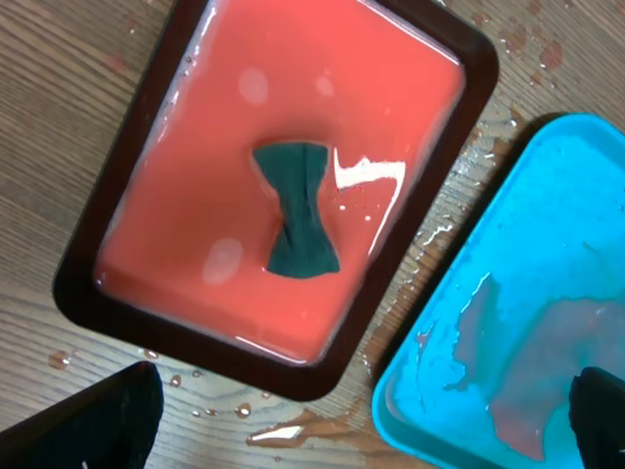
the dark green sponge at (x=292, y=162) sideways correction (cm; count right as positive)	-4.6
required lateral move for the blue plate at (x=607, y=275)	right
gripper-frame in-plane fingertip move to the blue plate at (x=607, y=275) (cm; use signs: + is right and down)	[20.5, 11.7]
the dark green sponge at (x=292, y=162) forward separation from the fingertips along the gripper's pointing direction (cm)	18.6
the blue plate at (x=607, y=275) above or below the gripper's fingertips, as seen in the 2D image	above
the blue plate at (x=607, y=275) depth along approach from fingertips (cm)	23.7
